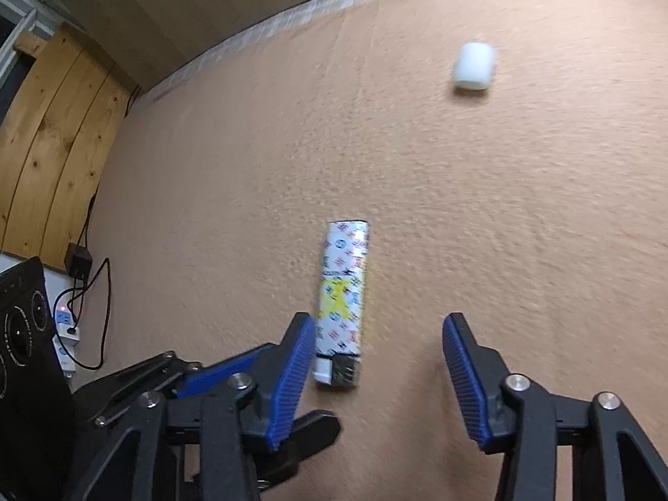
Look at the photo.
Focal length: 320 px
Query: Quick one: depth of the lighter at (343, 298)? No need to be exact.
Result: around 0.15 metres
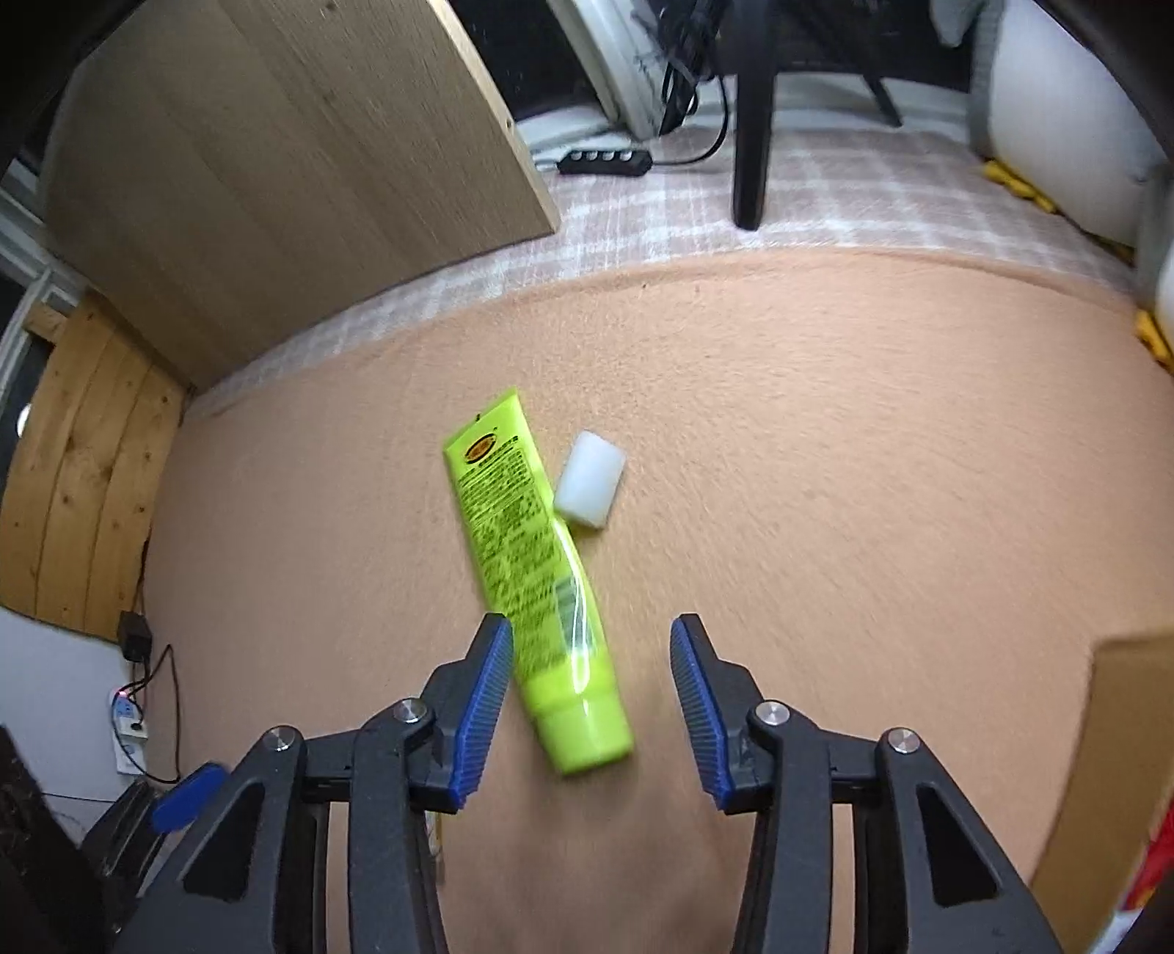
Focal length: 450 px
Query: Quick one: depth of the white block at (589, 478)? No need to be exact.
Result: around 0.16 metres
